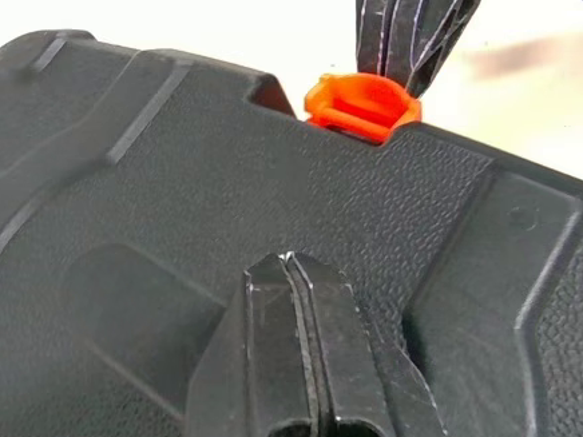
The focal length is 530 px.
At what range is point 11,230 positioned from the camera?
0.133 metres

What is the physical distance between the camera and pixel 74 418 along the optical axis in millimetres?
103

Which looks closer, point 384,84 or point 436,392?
point 436,392

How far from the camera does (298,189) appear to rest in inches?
4.78

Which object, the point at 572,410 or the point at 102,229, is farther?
the point at 102,229

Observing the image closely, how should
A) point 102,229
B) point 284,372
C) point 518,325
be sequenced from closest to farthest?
point 284,372 → point 518,325 → point 102,229

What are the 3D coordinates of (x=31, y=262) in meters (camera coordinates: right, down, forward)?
(-0.064, 0.011, 0.125)

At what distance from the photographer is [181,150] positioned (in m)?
0.135

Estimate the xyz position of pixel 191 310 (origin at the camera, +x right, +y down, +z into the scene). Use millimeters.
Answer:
(-21, 19, 108)

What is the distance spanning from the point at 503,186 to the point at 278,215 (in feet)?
0.154

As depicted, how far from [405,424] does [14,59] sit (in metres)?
0.157

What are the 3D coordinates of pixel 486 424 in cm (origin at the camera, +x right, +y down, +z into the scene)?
(3.2, 3.4, 8.9)

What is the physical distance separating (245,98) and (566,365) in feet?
0.310

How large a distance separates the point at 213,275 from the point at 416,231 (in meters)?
0.043

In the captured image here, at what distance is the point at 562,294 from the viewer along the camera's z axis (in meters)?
0.102

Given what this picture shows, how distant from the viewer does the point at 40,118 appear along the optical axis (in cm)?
15.2

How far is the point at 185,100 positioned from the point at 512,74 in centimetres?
11.3

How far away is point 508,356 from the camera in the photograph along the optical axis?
96 mm

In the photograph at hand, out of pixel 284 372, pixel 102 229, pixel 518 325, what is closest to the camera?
pixel 284 372

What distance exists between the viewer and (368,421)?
0.228 feet

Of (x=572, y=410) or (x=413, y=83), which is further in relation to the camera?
(x=413, y=83)

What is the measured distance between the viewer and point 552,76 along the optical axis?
0.607ft
